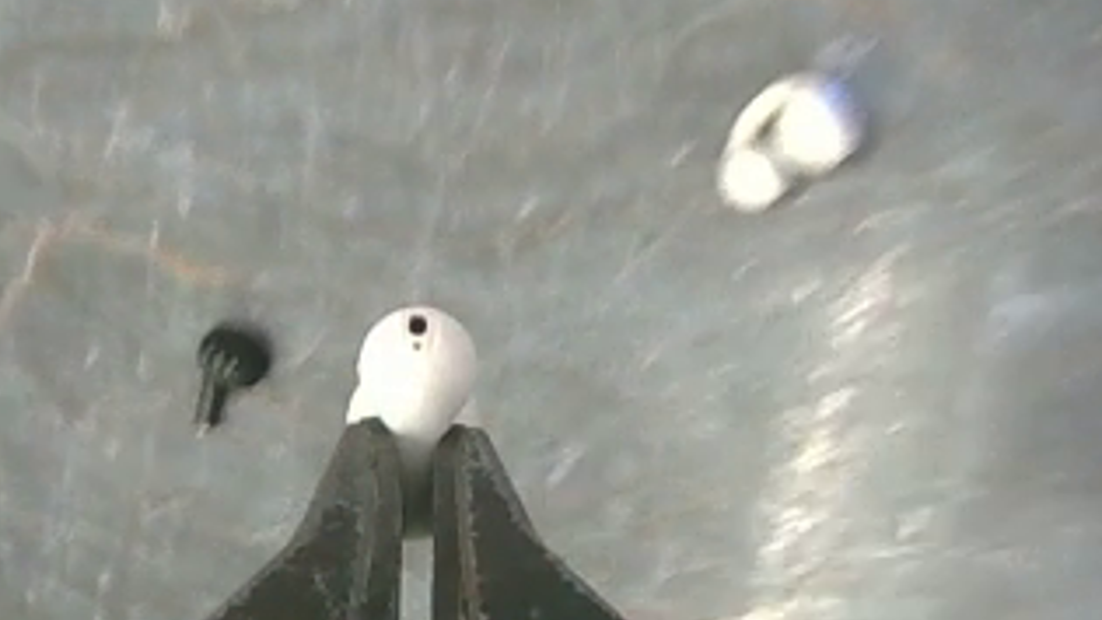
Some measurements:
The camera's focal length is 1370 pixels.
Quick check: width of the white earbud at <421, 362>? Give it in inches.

0.5

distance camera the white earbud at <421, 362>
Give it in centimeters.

14.0

